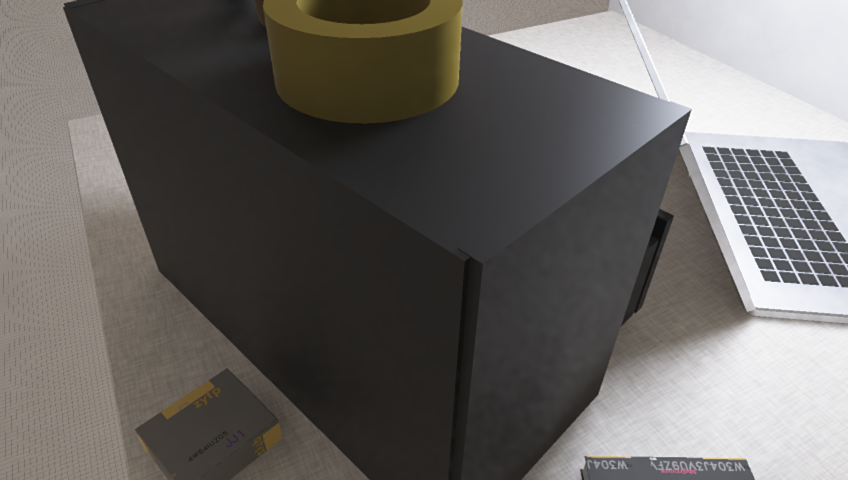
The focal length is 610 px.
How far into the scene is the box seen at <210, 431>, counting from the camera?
18.3 inches
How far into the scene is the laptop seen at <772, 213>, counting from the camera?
28.0 inches
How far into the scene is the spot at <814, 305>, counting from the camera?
23.6 inches
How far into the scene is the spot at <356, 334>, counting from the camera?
14.2 inches
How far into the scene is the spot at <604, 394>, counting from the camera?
20.9 inches
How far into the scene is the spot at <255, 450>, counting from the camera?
18.6 inches
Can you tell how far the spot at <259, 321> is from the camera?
18.9 inches
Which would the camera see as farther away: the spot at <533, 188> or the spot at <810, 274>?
the spot at <810, 274>
